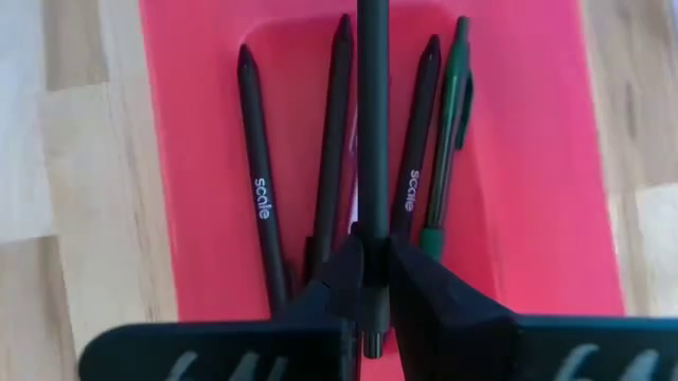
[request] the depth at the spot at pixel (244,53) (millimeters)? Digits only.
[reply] 161
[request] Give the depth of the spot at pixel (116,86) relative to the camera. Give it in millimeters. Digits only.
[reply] 166
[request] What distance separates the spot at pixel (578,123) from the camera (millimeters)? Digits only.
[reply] 162
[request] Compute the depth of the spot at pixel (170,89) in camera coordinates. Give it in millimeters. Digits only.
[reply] 165
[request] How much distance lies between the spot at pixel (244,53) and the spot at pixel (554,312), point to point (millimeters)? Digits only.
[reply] 191
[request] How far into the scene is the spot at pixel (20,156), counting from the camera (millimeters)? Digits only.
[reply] 166
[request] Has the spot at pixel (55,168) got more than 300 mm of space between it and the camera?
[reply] no
